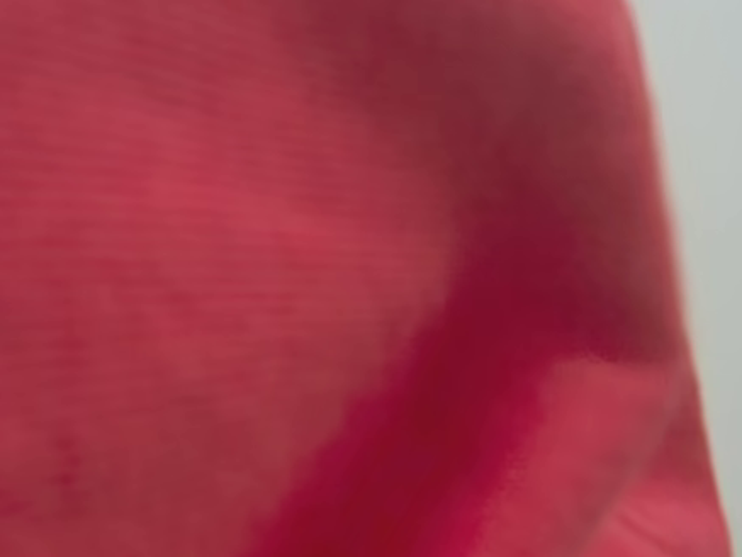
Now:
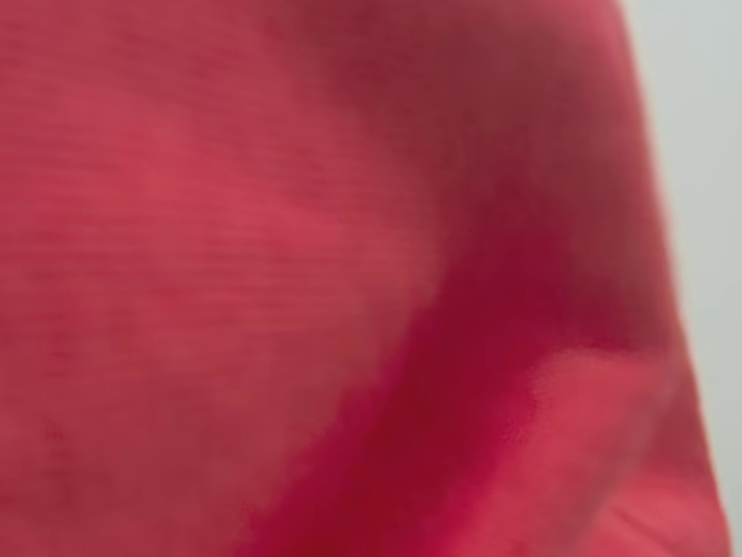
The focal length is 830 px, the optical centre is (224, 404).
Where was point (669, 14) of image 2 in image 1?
out of view
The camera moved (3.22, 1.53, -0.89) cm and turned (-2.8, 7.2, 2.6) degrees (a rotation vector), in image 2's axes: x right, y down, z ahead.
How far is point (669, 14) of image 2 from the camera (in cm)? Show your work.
In image 1: out of view, so can't triangulate
Depth: about 76.6 cm
